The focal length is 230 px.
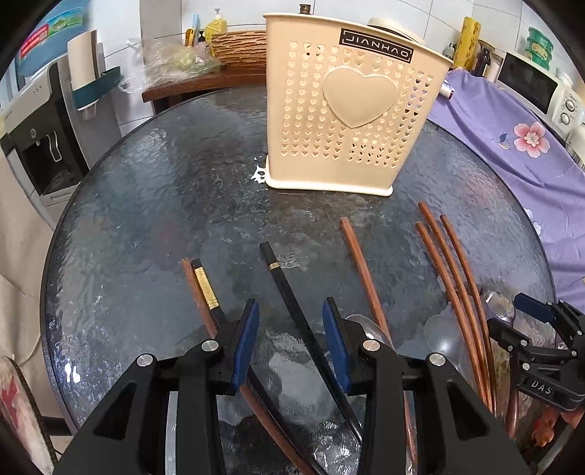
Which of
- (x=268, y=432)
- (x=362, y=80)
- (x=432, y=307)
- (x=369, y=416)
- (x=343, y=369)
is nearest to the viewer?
(x=369, y=416)

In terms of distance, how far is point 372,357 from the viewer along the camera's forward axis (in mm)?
68

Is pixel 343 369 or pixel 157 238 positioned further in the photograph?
pixel 157 238

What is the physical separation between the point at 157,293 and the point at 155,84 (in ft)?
2.349

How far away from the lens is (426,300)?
15.5cm

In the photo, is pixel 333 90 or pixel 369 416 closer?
pixel 369 416

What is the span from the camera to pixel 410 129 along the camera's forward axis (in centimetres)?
15.3

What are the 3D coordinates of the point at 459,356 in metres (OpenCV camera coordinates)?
(0.133, 0.088, 0.126)

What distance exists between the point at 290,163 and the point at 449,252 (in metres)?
0.171

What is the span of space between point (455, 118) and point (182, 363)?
2.909 feet

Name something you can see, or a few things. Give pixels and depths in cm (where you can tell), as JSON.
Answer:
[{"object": "cream utensil holder", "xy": [350, 121], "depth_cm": 15.0}, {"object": "gold-banded black chopstick", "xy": [205, 288], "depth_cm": 14.5}, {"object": "water dispenser", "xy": [40, 145]}, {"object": "microwave", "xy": [529, 84]}]

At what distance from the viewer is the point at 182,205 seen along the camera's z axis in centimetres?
19.2

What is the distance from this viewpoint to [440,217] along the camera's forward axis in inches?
8.17

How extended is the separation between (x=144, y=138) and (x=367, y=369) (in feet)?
1.298

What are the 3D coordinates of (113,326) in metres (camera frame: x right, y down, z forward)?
(-0.134, 0.061, 0.121)

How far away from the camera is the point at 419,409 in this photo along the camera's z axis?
0.053 m

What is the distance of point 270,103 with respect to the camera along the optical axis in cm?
14.1

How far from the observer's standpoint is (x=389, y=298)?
155 millimetres
